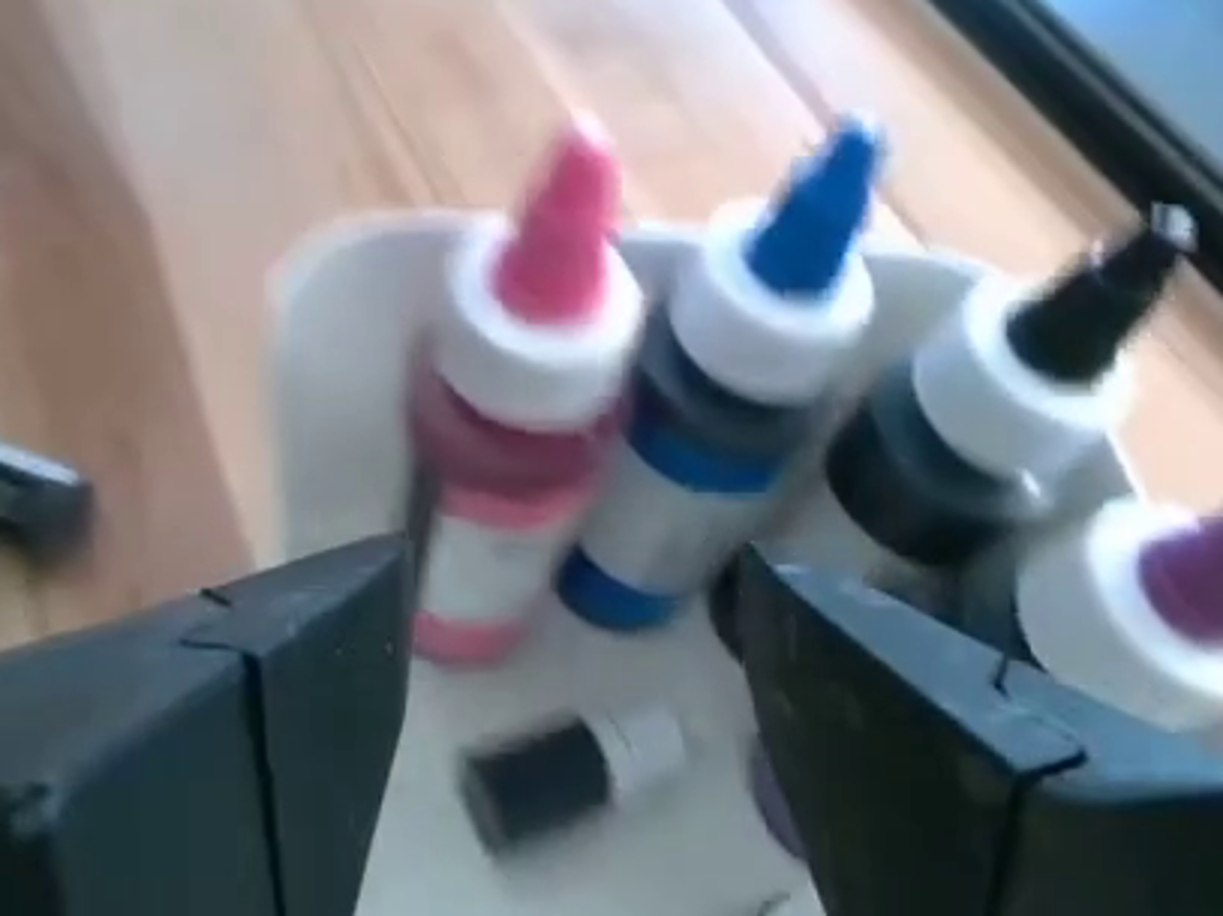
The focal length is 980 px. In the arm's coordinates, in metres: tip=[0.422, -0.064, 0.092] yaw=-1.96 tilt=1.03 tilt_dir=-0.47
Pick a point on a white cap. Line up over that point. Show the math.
White cap: at (1023, 421)
Going straight down, the gripper lands at: (501, 789)
Error right in the image: about 0.067 m
Error up in the image: about 0.033 m
Image right, in the arm's axes = (cos(yaw), sin(yaw)) = (cos(-1.96), sin(-1.96)) = (-0.379, -0.925)
Image up, in the arm's axes = (-sin(yaw), cos(yaw)) = (0.925, -0.379)
Move = error right * image right + error up * image up = 0.067 * (-0.379, -0.925) + 0.033 * (0.925, -0.379) = (0.005, -0.074) m
Goal = tip + move = (0.422, -0.064) + (0.005, -0.074) = (0.427, -0.138) m
Distance to move = sqrt(0.005^2 + (-0.074)^2) = 0.074 m
Lined up already (within 0.02 m)? 0.074 >= 0.02, so no
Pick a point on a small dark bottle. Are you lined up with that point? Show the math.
Small dark bottle: at (1, 494)
Going straight down, the gripper lands at: (501, 789)
Error right in the image: about -0.099 m
Error up in the image: about 0.051 m
Image right, in the arm's axes = (cos(yaw), sin(yaw)) = (cos(-1.96), sin(-1.96)) = (-0.379, -0.925)
Image up, in the arm's axes = (-sin(yaw), cos(yaw)) = (0.925, -0.379)
Move = error right * image right + error up * image up = -0.099 * (-0.379, -0.925) + 0.051 * (0.925, -0.379) = (0.085, 0.072) m
Goal = tip + move = (0.422, -0.064) + (0.085, 0.072) = (0.507, 0.008) m
Distance to move = sqrt(0.085^2 + 0.072^2) = 0.111 m
Lined up (within 0.02 m)? 0.111 >= 0.02, so no
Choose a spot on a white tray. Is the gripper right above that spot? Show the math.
White tray: at (653, 878)
Going straight down, the gripper lands at: (501, 789)
Error right in the image: about 0.031 m
Error up in the image: about -0.010 m
Image right, in the arm's axes = (cos(yaw), sin(yaw)) = (cos(-1.96), sin(-1.96)) = (-0.379, -0.925)
Image up, in the arm's axes = (-sin(yaw), cos(yaw)) = (0.925, -0.379)
Move = error right * image right + error up * image up = 0.031 * (-0.379, -0.925) + (-0.010) * (0.925, -0.379) = (-0.021, -0.025) m
Goal = tip + move = (0.422, -0.064) + (-0.021, -0.025) = (0.401, -0.089) m
Distance to move = sqrt((-0.021)^2 + (-0.025)^2) = 0.033 m
Lined up (within 0.02 m)? 0.033 >= 0.02, so no
